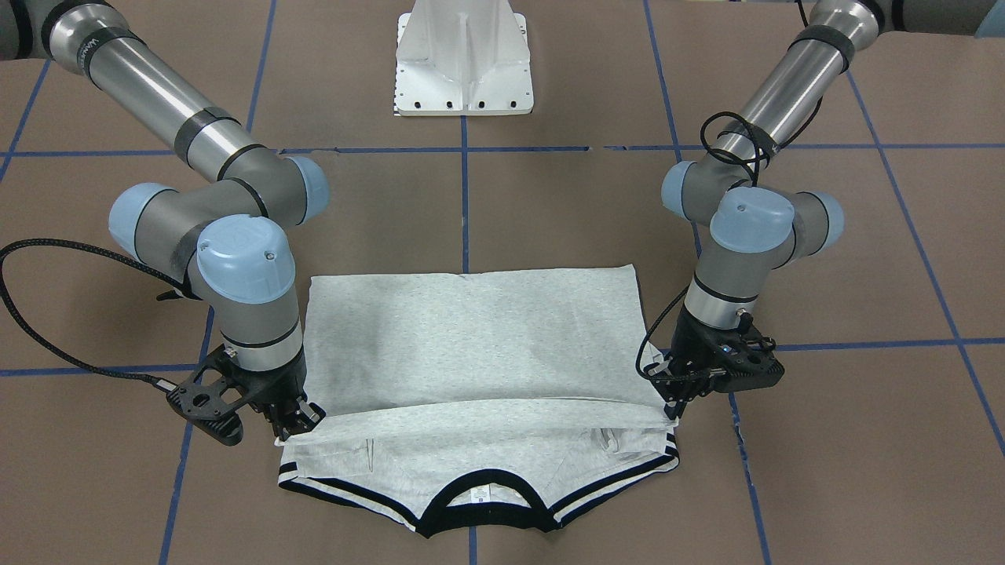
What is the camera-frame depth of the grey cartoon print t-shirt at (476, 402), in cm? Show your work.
Real size ≈ 38.6 cm
Opposite edges: (470, 271), (481, 533)
Size in the image = √((481 − 470)² + (533 − 271)²) = 262 px
Focal length ≈ 540 px
Distance = focal length × real size ÷ size in the image = 540 × 38.6 ÷ 262 = 79.6 cm
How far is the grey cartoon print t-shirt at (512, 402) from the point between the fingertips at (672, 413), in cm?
22.7
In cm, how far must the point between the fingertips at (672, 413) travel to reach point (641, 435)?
5.4
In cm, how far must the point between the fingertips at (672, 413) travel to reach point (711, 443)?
9.2
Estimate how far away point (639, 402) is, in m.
0.781
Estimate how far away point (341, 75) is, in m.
1.062
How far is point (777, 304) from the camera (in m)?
0.895
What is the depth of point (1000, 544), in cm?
75.3
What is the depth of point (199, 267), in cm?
48.6
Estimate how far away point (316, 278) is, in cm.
87.7
